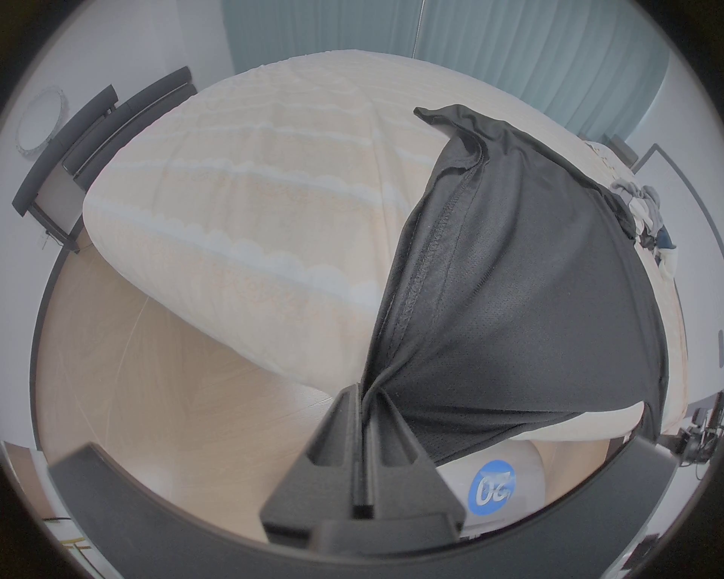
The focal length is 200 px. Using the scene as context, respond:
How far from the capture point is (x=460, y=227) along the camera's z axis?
0.125m

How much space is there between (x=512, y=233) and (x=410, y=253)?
0.106 metres

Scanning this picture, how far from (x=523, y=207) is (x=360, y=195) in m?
0.162

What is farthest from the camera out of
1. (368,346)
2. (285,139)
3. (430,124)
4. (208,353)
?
(208,353)

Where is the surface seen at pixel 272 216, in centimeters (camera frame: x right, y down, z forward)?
(-6.1, -5.0, 12.3)

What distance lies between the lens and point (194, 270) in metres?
0.109

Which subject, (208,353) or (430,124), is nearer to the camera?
(430,124)

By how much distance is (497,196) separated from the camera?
14.3 cm

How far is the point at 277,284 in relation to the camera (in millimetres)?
109

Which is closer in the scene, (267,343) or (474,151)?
(267,343)

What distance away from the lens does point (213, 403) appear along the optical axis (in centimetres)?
41.3

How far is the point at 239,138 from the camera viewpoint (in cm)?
15.7

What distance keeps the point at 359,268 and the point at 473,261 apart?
0.255 ft

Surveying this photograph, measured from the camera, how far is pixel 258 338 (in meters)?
0.108

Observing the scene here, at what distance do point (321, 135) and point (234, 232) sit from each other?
13.4cm

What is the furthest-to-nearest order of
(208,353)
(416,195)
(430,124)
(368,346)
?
(208,353) > (430,124) > (416,195) > (368,346)

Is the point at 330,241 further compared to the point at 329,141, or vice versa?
the point at 329,141

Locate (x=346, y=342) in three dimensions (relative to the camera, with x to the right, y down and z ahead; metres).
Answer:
(-0.008, 0.029, 0.104)

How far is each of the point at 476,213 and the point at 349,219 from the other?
98 millimetres

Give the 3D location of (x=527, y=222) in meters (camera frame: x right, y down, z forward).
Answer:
(0.156, -0.063, 0.144)

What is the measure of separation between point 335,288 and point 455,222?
0.094 metres

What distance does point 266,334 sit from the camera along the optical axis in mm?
107

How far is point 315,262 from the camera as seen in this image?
11.4 centimetres
